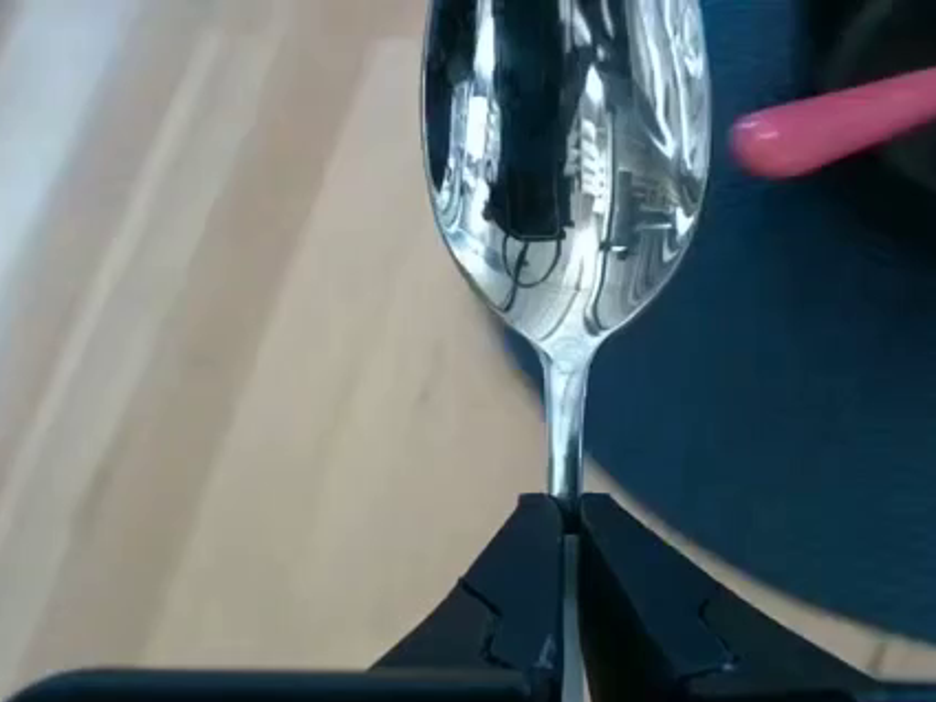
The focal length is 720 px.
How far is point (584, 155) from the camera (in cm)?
10.0
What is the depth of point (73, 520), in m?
0.287
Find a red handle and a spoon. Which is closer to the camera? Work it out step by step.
Red handle: at (793, 135), depth ≈ 16.9 cm
Spoon: at (564, 80), depth ≈ 9.8 cm
Comparison: 9.8 < 16.9
Closer: spoon
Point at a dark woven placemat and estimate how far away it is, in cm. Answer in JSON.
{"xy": [882, 395], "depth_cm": 23.1}
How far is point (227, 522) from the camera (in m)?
0.273
